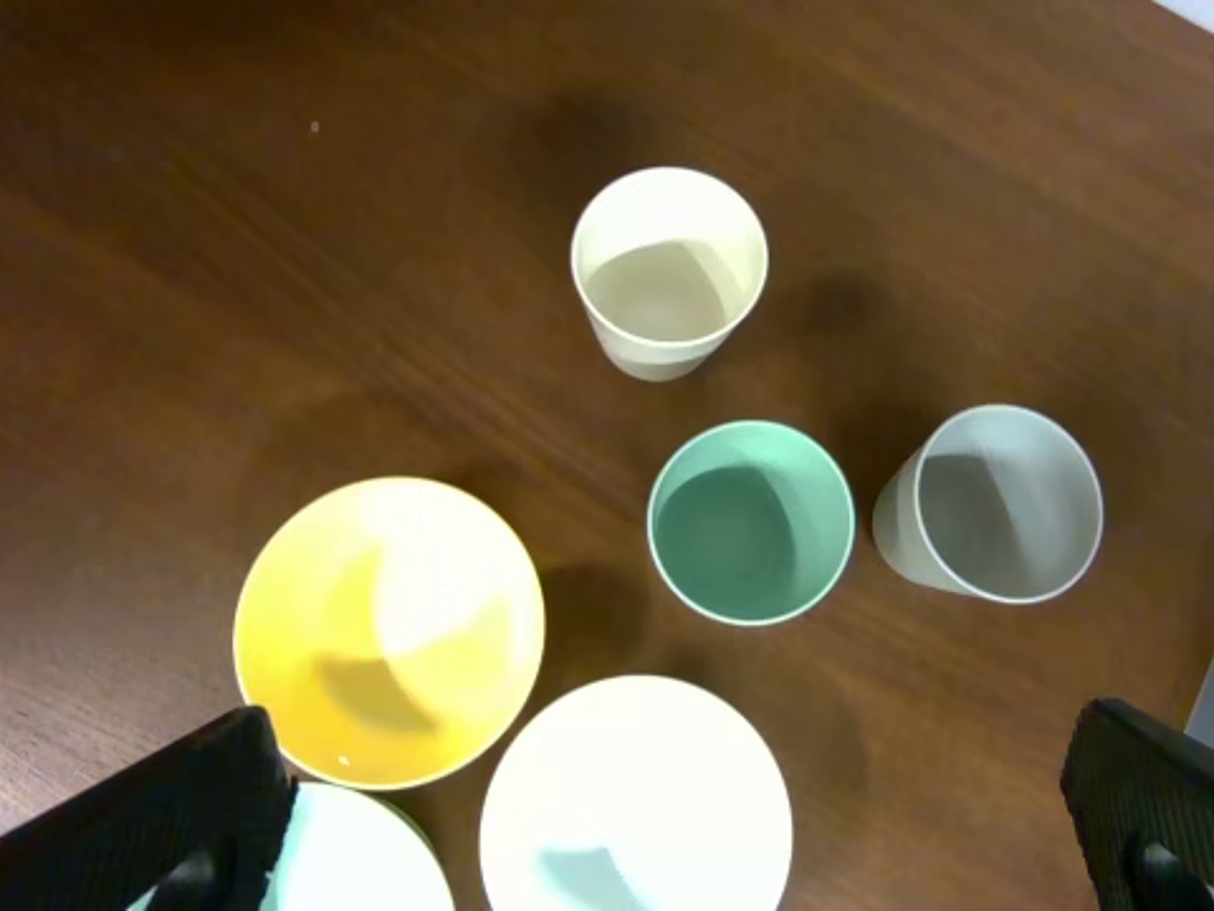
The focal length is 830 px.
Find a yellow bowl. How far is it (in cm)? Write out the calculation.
Location: (388, 621)
Edge pixels: (304, 511), (476, 752)
Size in the image = sqrt((476 - 304)^2 + (752 - 511)^2) = 296 px
Real size: about 12.1 cm
Distance = focal length * real size / size in the image = 830 * 12.1 / 296 = 33.9 cm
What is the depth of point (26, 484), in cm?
36.6
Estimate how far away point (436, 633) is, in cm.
36.7
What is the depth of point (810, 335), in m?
0.414
